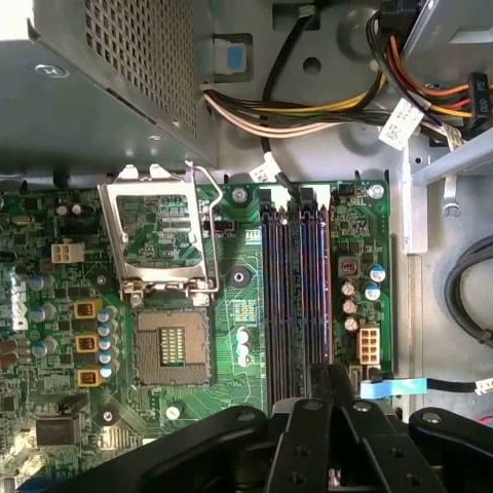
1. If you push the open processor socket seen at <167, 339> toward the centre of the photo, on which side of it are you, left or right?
left
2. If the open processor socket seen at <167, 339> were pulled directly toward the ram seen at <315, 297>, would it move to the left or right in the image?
right
